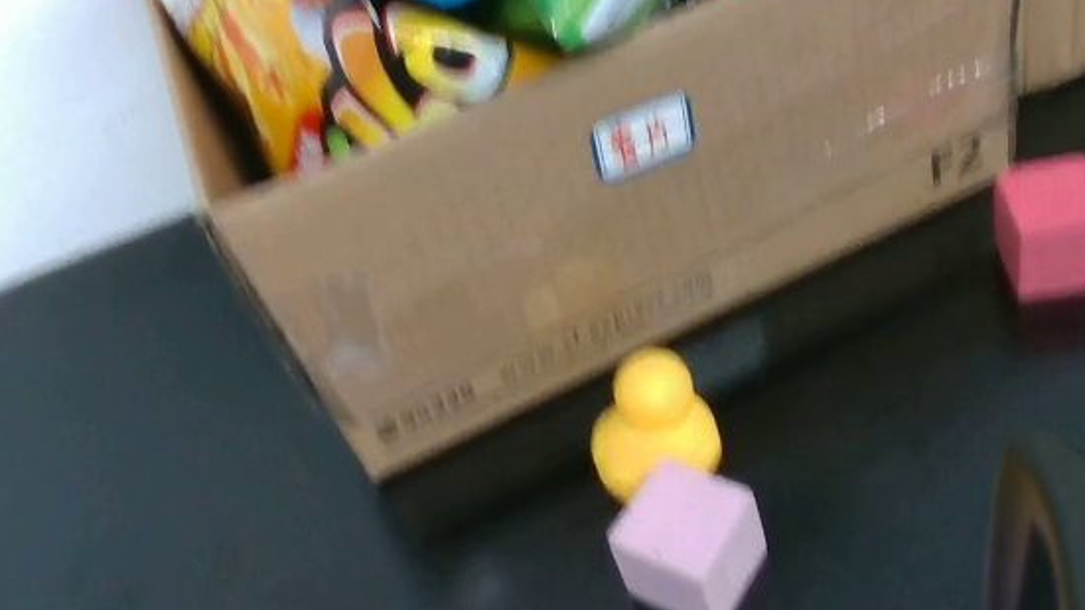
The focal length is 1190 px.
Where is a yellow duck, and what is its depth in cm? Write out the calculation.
Position in the image: (659, 421)
Endpoints: (590, 442), (703, 401)
Apparent size = sqrt((703 - 590)^2 + (442 - 401)^2) = 120 px
Physical size ≈ 4.5 cm
Depth = focal length * physical size / apparent size = 1190 * 4.5 / 120 = 44.6 cm
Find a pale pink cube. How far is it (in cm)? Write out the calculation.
Position in the image: (687, 539)
Endpoints: (654, 609), (720, 476)
Apparent size = sqrt((720 - 654)^2 + (609 - 476)^2) = 148 px
Physical size ≈ 5.0 cm
Depth = focal length * physical size / apparent size = 1190 * 5.0 / 148 = 40.2 cm
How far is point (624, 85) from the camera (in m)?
0.41
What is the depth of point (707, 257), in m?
0.48
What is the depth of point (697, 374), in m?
0.49
